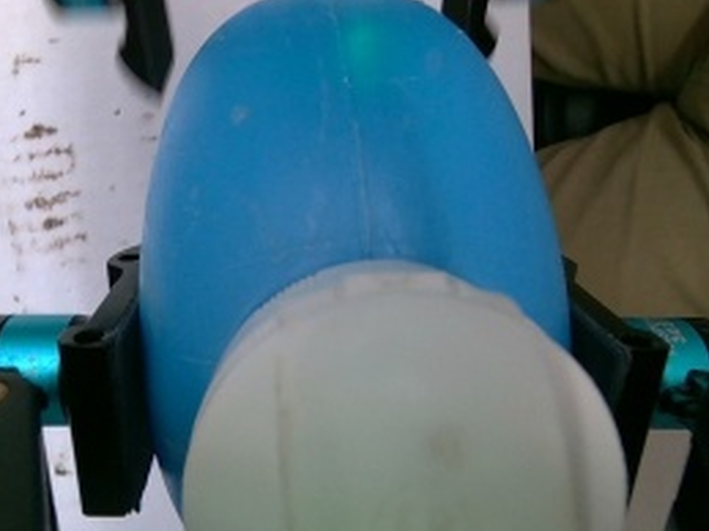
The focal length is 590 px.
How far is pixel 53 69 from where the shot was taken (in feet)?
0.880

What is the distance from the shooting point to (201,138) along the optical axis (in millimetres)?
80

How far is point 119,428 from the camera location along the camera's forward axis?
79 mm

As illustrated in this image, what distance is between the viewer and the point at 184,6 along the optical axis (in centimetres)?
27.0

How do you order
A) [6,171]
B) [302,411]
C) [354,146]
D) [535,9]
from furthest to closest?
[535,9]
[6,171]
[354,146]
[302,411]

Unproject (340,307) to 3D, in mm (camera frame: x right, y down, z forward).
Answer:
(-2, 5, 64)

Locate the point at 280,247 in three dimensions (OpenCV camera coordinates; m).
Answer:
(-0.009, -0.002, 0.074)

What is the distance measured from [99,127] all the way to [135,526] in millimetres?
213

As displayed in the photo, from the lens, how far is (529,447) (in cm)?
5.8

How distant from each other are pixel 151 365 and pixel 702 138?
0.468 meters

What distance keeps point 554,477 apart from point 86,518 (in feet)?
1.053

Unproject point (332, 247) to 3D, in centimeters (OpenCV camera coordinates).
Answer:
(-0.3, -0.2, 7.4)

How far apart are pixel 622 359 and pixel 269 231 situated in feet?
0.163

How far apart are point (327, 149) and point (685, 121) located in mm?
458

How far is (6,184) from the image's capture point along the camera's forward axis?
27.4 cm

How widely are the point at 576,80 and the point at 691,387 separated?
0.445m

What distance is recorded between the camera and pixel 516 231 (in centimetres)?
8.3

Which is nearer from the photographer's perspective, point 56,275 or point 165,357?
point 165,357

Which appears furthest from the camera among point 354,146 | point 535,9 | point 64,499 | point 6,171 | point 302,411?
point 535,9

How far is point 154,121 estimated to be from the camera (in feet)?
0.909

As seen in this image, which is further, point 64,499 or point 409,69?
point 64,499

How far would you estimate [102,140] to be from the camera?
276 mm
